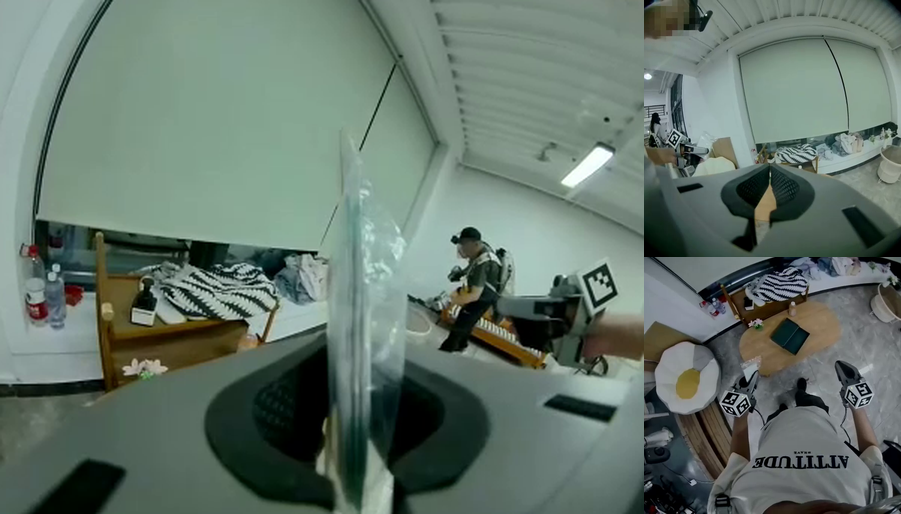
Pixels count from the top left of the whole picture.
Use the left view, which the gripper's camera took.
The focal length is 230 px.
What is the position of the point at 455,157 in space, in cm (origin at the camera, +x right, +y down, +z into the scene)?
(225.4, -164.5, 320.3)

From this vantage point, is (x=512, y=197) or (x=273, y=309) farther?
(x=512, y=197)

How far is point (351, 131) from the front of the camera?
4.994 ft

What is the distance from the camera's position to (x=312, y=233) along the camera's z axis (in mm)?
1755

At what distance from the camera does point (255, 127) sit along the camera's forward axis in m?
1.028

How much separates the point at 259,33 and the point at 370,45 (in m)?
0.934

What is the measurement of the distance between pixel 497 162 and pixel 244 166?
4.116 metres

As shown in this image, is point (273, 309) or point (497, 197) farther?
point (497, 197)

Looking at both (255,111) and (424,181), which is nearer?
(255,111)

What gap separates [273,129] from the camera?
1.104 metres

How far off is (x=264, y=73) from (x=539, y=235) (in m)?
4.347

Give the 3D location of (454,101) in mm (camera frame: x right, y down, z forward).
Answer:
(1585, -1842, 2077)

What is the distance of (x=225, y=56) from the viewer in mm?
738

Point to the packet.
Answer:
(360,292)

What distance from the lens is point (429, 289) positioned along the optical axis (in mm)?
3800

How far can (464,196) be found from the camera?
135.91 inches

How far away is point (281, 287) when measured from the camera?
5.771 feet

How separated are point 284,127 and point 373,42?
1.031 metres
